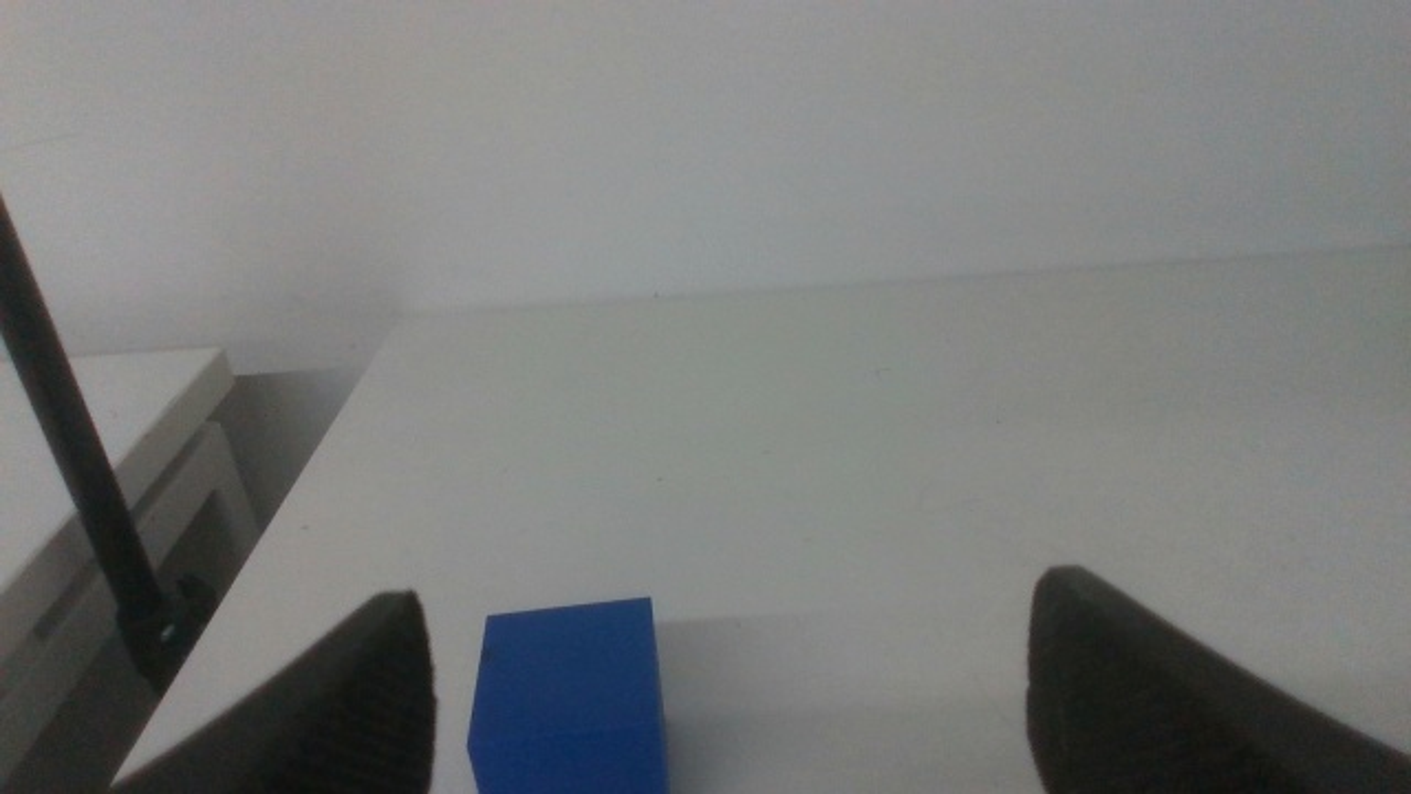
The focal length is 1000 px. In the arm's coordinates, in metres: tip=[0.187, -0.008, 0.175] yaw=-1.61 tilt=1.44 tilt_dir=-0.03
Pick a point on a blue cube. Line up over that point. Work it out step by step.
Blue cube: pixel (569, 695)
Spot straight below the gripper: below the picture
Gap right in the picture ≈ -0.048 m
Gap up in the picture ≈ 0.116 m
Picture right, in the arm's axes = (cos(yaw), sin(yaw)) = (cos(-1.61), sin(-1.61)) = (-0.039, -0.999)
Picture up, in the arm's axes = (-sin(yaw), cos(yaw)) = (0.999, -0.039)
Move = gap right · picture right + gap up · picture up = -0.048 · (-0.039, -0.999) + 0.116 · (0.999, -0.039) = (0.118, 0.043) m
Goal = tip + move = (0.187, -0.008) + (0.118, 0.043) = (0.305, 0.035) m
Distance to move = √(0.118² + 0.043²) = 0.126 m
Lined up before moving (within 0.02 m)? 0.126 ≥ 0.02, so no
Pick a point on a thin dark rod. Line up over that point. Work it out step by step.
Thin dark rod: pixel (80, 442)
Spot straight below the gripper: below the picture
Gap right in the picture ≈ -0.295 m
Gap up in the picture ≈ 0.305 m
Picture right, in the arm's axes = (cos(yaw), sin(yaw)) = (cos(-1.61), sin(-1.61)) = (-0.039, -0.999)
Picture up, in the arm's axes = (-sin(yaw), cos(yaw)) = (0.999, -0.039)
Move = gap right · picture right + gap up · picture up = -0.295 · (-0.039, -0.999) + 0.305 · (0.999, -0.039) = (0.316, 0.283) m
Goal = tip + move = (0.187, -0.008) + (0.316, 0.283) = (0.503, 0.275) m
Distance to move = √(0.316² + 0.283²) = 0.424 m
Lined up before moving (within 0.02 m)? 0.424 ≥ 0.02, so no
